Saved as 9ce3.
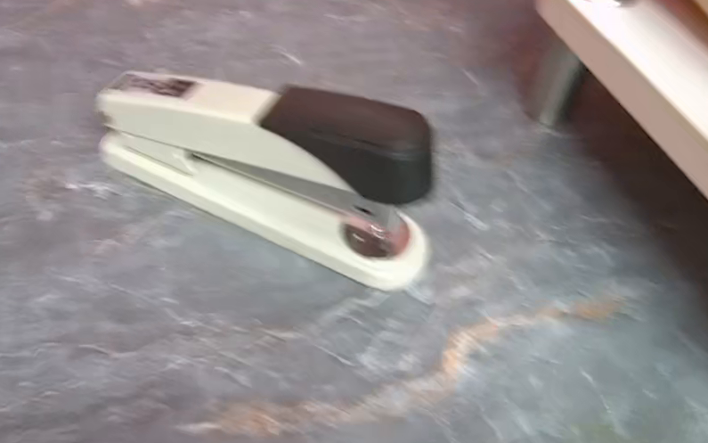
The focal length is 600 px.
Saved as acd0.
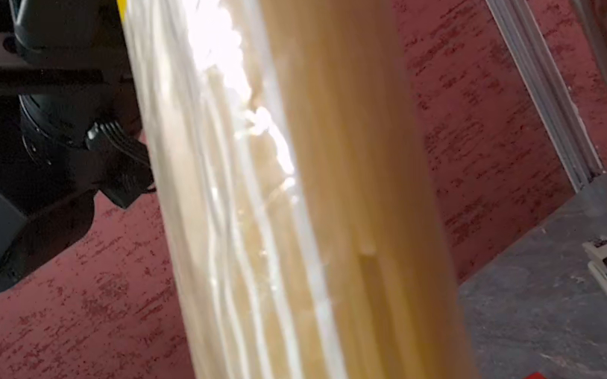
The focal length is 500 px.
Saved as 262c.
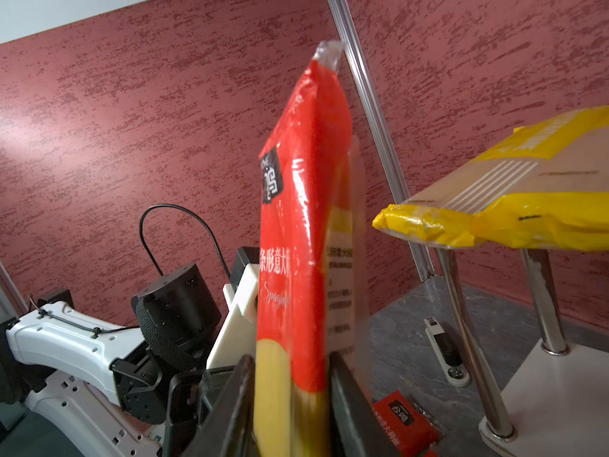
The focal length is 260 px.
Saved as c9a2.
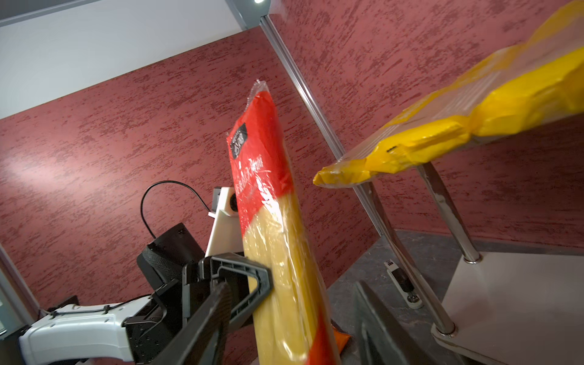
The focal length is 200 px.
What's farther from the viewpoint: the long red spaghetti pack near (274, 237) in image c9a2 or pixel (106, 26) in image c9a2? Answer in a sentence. Out of the long red spaghetti pack near (274, 237) in image c9a2 and pixel (106, 26) in image c9a2, the one further from the camera is pixel (106, 26) in image c9a2.
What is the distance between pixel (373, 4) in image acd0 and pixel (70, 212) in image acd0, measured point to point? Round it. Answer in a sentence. A straight line from pixel (373, 4) in image acd0 to pixel (70, 212) in image acd0 would be 0.26 m long.
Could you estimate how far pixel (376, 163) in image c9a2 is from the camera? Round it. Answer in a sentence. The depth of pixel (376, 163) in image c9a2 is 0.20 m.
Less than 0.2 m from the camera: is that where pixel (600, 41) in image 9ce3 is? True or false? False
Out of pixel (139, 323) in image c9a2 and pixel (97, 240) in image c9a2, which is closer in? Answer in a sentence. Of the two, pixel (139, 323) in image c9a2 and pixel (97, 240) in image c9a2, the one nearest the camera is pixel (139, 323) in image c9a2.
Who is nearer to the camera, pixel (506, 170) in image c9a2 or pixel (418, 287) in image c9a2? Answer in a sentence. For pixel (506, 170) in image c9a2 versus pixel (418, 287) in image c9a2, closer to the camera is pixel (418, 287) in image c9a2.
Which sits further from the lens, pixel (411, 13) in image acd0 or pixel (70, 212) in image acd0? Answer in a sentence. Seen from the camera, of pixel (70, 212) in image acd0 and pixel (411, 13) in image acd0 the further one is pixel (411, 13) in image acd0.
